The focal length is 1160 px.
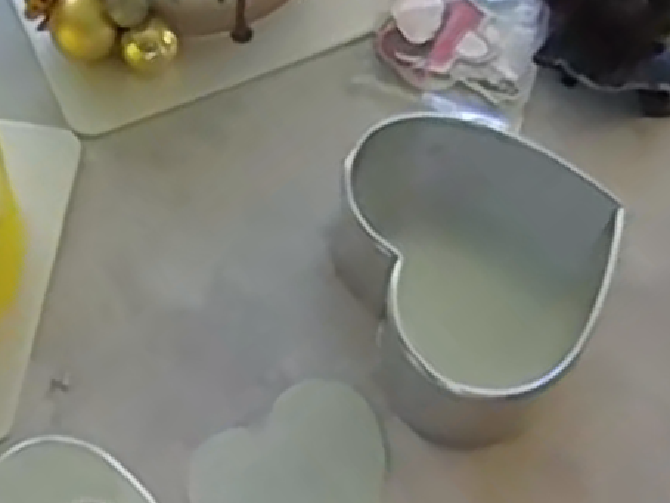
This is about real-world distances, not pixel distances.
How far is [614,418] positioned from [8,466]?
1.094 ft

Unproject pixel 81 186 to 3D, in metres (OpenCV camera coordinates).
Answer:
(-0.156, -0.040, 0.704)

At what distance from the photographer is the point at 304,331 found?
0.686 metres

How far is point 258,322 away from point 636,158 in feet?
0.861

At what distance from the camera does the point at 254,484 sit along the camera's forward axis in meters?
0.650

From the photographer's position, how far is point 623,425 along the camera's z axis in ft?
2.226

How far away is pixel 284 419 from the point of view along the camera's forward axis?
66.8cm

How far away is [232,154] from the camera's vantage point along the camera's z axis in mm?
749

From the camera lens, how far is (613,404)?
0.685m

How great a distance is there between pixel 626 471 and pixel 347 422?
14.9 centimetres

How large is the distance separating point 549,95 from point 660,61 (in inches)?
2.80

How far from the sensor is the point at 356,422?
2.203 feet

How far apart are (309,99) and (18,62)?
7.85 inches

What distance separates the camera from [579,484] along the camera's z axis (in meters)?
0.654

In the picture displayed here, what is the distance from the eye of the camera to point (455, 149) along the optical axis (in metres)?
0.692

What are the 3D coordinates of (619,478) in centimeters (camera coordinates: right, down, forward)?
(14.8, 11.8, 65.7)

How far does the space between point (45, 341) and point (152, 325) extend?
0.063 meters

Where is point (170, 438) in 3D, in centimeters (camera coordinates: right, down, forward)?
(-9.2, 10.3, 65.0)
